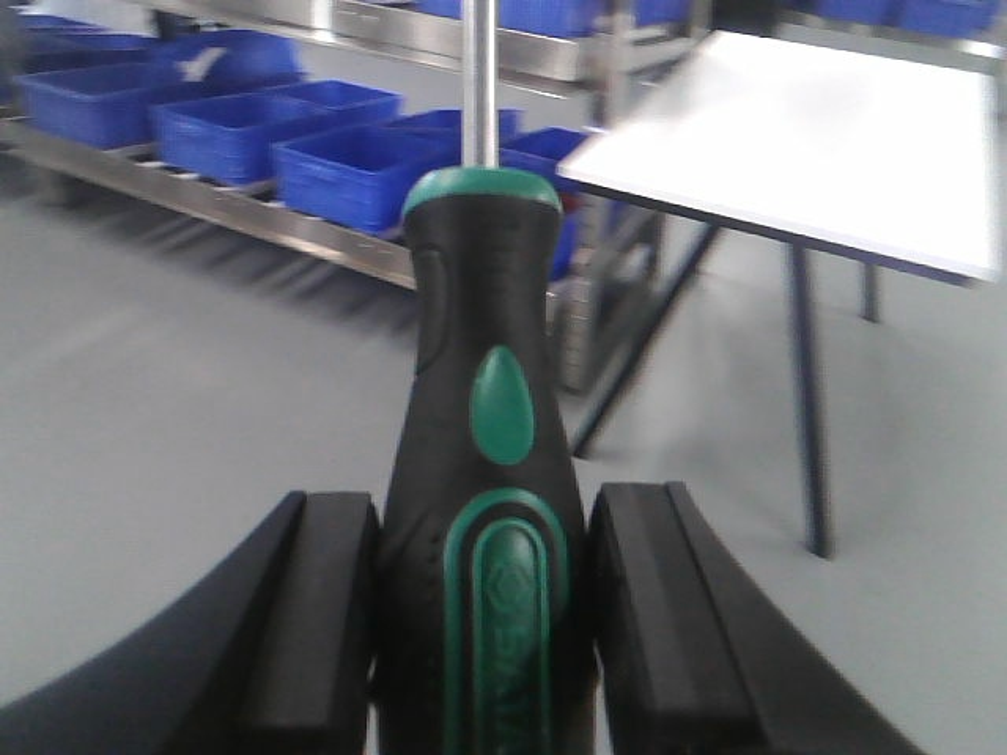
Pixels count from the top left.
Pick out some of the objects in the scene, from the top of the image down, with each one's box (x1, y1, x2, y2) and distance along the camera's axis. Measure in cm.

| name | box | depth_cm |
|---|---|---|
| blue plastic bin | [151, 28, 304, 87] | 246.4 |
| blue plastic bin | [17, 63, 220, 149] | 211.5 |
| blue plastic bin | [271, 80, 403, 126] | 262.2 |
| blue plastic bin | [153, 93, 340, 186] | 200.1 |
| blue plastic bin | [389, 109, 522, 164] | 242.7 |
| blue plastic bin | [274, 126, 448, 233] | 180.2 |

